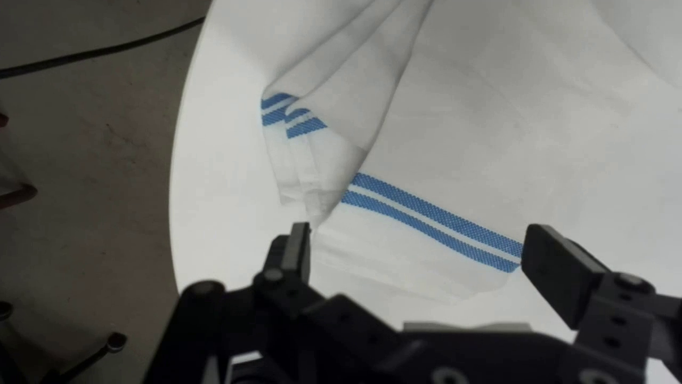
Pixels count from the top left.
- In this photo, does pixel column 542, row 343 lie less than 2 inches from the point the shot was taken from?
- No
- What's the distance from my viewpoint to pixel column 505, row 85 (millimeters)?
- Approximately 231 millimeters
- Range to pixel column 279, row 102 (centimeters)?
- Approximately 25.7 centimeters
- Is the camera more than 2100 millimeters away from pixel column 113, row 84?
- No
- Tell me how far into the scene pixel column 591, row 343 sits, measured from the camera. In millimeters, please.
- Approximately 83 millimeters
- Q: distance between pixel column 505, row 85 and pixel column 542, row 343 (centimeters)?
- Approximately 17.8 centimeters
